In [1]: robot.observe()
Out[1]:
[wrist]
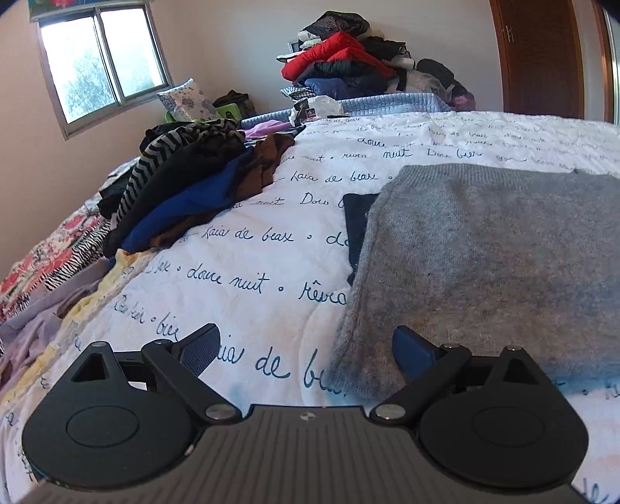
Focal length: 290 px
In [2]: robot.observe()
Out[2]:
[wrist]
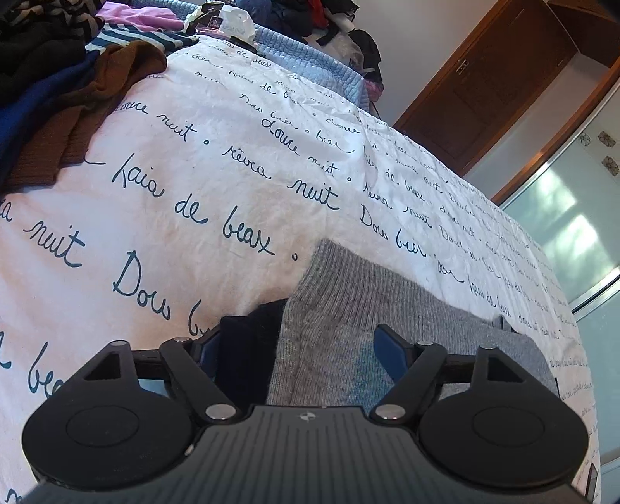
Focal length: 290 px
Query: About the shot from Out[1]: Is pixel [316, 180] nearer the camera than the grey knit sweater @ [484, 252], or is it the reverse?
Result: the grey knit sweater @ [484, 252]
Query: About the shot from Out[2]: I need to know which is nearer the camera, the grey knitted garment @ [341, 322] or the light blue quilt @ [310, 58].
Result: the grey knitted garment
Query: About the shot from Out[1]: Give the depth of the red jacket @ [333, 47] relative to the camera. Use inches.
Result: 55.1 inches
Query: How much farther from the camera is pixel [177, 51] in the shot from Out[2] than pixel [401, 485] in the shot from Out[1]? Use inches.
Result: 10.4 inches
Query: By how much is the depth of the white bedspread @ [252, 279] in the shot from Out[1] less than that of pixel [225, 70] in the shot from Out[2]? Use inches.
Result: 2.7 inches
